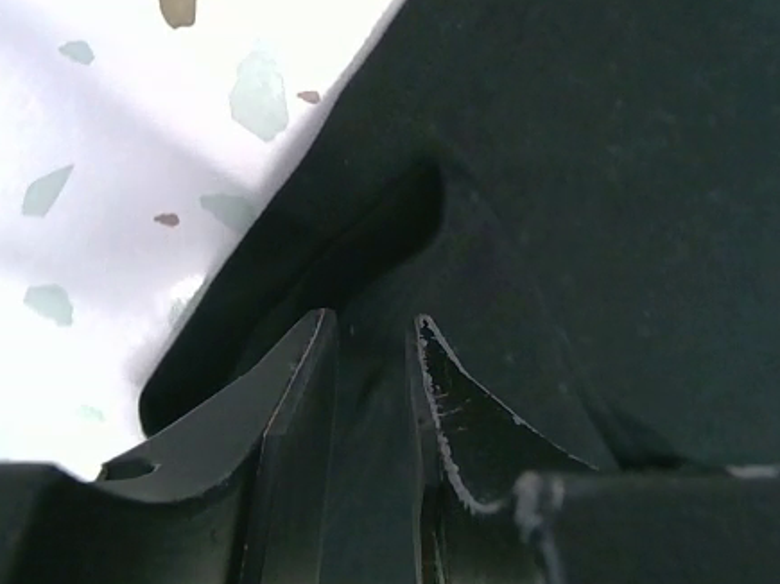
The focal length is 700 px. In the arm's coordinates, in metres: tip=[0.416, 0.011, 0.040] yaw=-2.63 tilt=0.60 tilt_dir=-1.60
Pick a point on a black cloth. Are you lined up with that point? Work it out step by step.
Black cloth: at (650, 142)
Where the gripper would land if lowered vertically: (336, 274)
Offset right in the image ≈ 0.089 m
Offset up in the image ≈ 0.027 m
Image right, in the arm's axes = (cos(yaw), sin(yaw)) = (cos(-2.63), sin(-2.63)) = (-0.872, -0.490)
Image up, in the arm's axes = (-sin(yaw), cos(yaw)) = (0.490, -0.872)
Move = offset right × image right + offset up × image up = 0.089 × (-0.872, -0.490) + 0.027 × (0.490, -0.872) = (-0.064, -0.067) m
Goal = tip + move = (0.416, 0.011) + (-0.064, -0.067) = (0.352, -0.056) m
Distance to move = √((-0.064)² + (-0.067)²) = 0.093 m
Lined up (within 0.02 m)? 0.093 ≥ 0.02, so no
